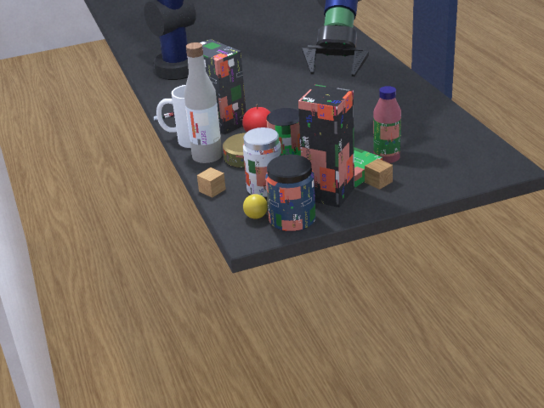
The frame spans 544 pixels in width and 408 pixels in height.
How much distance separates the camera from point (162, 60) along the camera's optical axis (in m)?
1.99

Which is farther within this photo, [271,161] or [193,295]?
[193,295]

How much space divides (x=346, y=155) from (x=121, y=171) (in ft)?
7.11

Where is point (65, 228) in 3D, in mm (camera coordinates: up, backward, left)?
(-91, -3145, 774)

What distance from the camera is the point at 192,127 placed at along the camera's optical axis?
62.92 inches

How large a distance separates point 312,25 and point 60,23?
108.94 inches

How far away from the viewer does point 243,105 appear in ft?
5.68

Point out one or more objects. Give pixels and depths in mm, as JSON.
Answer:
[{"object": "box", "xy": [329, 141], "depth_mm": 1407}, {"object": "ball", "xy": [255, 206], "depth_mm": 1431}]

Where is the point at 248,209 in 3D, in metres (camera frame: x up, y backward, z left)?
(-0.009, -1.435, 0.040)

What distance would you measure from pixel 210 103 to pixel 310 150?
0.25 m

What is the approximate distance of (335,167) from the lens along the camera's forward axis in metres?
1.43

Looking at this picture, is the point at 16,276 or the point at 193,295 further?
the point at 193,295

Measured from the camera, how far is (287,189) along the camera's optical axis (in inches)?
53.76

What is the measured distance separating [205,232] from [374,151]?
1544 mm

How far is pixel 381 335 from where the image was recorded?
2.54m

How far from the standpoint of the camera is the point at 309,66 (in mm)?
1582

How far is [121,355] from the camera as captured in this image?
2538mm

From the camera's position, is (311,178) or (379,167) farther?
(379,167)
